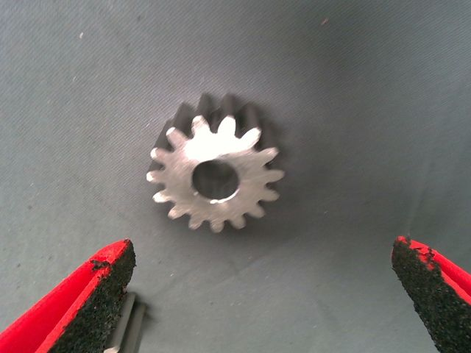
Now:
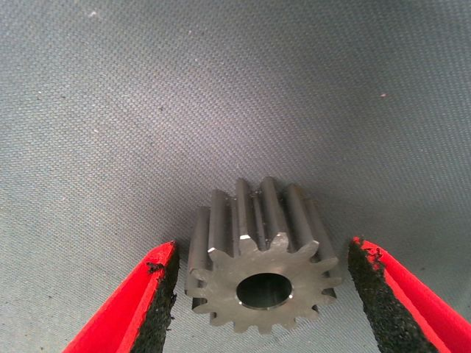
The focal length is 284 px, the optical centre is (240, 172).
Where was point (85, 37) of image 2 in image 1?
out of view
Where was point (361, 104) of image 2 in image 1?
[307, 29]
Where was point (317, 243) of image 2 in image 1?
[260, 131]
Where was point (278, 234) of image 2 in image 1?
[229, 120]
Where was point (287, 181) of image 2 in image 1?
[246, 99]
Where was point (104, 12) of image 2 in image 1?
out of view
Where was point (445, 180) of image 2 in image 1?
[381, 110]
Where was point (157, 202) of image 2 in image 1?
[132, 111]
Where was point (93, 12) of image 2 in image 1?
out of view
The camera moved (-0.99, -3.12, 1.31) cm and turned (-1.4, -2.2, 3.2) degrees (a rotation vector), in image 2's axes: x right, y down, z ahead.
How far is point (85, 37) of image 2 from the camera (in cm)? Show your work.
Same point in image 1: out of view, so can't triangulate
Depth ≈ 6.3 cm
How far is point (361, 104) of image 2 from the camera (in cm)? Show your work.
Same point in image 1: (307, 29)
Lens distortion: small
With the camera's turn undone = (307, 29) rotated by (1.4, 2.2, -3.2) degrees = (311, 15)
Shift in y = 15 - 104 = -89 px
Pixels from centre = 15 - 172 = -157 px
Depth = (focal length × move down - pixels from centre × move ahead) / shift = (284 × (-3.12) - (-157) × 1.31) / (-89) = (-886.08 - (-205.67)) / (-89) = -680.41 / (-89) = 7.6 cm
